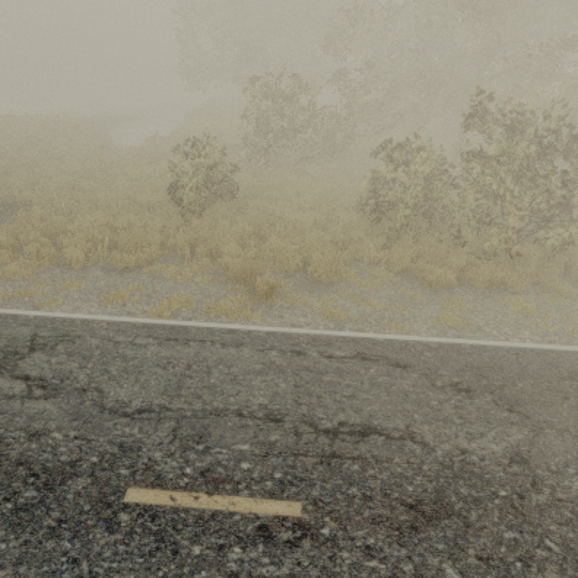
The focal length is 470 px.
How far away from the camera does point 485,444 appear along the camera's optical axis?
5469 millimetres

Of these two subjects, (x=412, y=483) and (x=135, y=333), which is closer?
(x=412, y=483)

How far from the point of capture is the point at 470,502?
4664mm

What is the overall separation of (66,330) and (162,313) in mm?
1621

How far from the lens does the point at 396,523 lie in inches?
172

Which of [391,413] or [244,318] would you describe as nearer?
[391,413]

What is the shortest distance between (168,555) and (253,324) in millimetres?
4532

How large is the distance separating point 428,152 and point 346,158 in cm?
818

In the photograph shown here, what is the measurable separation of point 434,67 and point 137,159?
1264 centimetres

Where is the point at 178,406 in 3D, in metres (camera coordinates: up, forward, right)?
(-1.49, 5.66, -1.40)

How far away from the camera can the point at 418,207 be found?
1159cm

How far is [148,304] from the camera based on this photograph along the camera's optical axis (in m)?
8.52

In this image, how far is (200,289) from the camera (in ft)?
30.2

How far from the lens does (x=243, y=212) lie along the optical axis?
13.3m

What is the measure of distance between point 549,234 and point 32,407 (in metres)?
10.4

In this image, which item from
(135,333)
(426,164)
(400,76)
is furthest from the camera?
(400,76)

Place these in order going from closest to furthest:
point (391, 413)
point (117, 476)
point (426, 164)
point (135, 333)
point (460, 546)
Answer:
point (460, 546), point (117, 476), point (391, 413), point (135, 333), point (426, 164)

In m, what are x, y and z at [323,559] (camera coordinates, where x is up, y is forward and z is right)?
(-2.42, 3.95, 0.30)

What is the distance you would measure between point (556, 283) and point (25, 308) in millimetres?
10333

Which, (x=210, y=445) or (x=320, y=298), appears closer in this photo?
(x=210, y=445)

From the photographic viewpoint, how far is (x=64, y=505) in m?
4.20

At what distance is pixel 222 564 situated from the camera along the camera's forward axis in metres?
3.83
